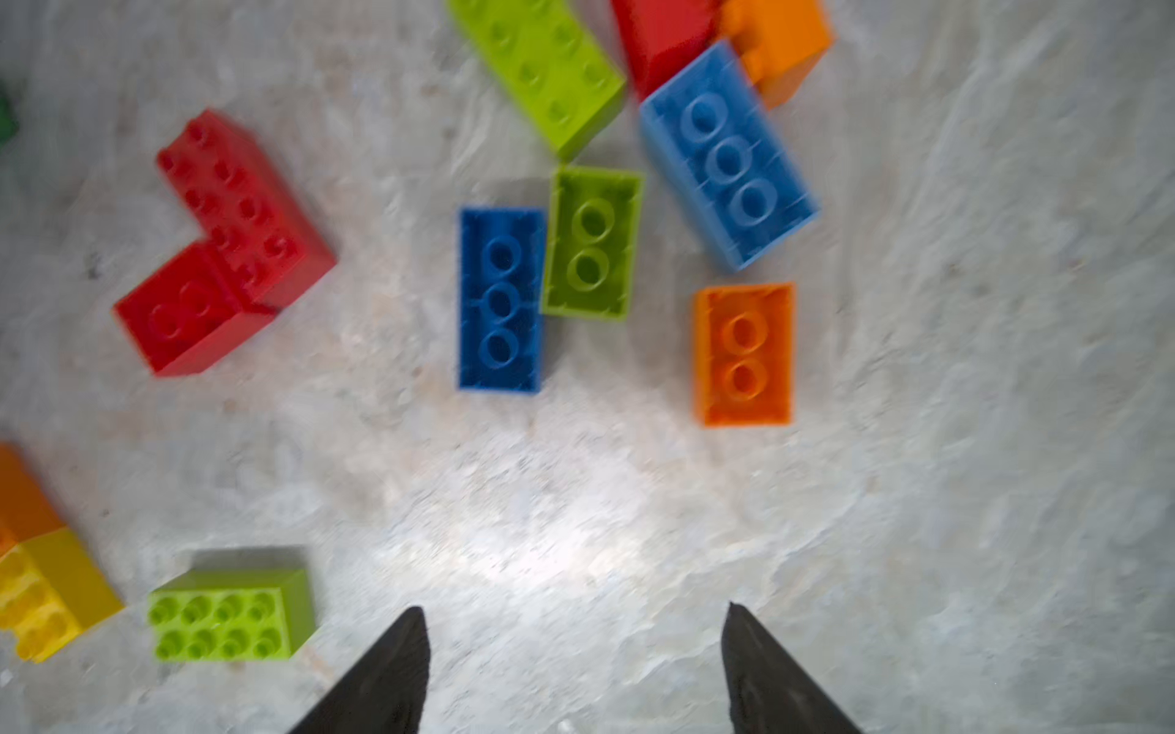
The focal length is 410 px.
Of the table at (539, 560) and the upside-down lime brick at (592, 244), the lower depth value goes to the upside-down lime brick.
A gripper closing on the upside-down lime brick at (592, 244) needs an opening of about 3.2 cm.
The real width of the upside-down blue brick at (502, 298) is roughly 3.1 cm.
The picture puts the upside-down blue brick at (502, 298) at a depth of 16.0 cm.
The segment joining the upside-down lime brick at (592, 244) and the table has a length of 13.0 cm.
